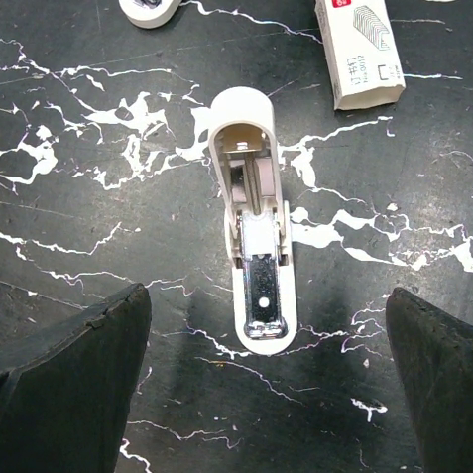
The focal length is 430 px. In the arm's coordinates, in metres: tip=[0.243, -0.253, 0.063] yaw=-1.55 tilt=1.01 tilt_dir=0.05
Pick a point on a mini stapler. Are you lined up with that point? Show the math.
Mini stapler: at (253, 223)
Going straight down, the gripper lands at: (271, 293)
Gap right in the image: about -0.007 m
Gap up in the image: about 0.029 m
Image right, in the arm's axes = (cos(yaw), sin(yaw)) = (cos(-1.55), sin(-1.55)) = (0.021, -1.000)
Image up, in the arm's axes = (-sin(yaw), cos(yaw)) = (1.000, 0.021)
Move = gap right * image right + gap up * image up = -0.007 * (0.021, -1.000) + 0.029 * (1.000, 0.021) = (0.029, 0.008) m
Target = tip + move = (0.243, -0.253) + (0.029, 0.008) = (0.272, -0.245) m
Length of the move = sqrt(0.029^2 + 0.008^2) = 0.030 m
Lined up (within 0.02 m)? 0.030 >= 0.02, so no
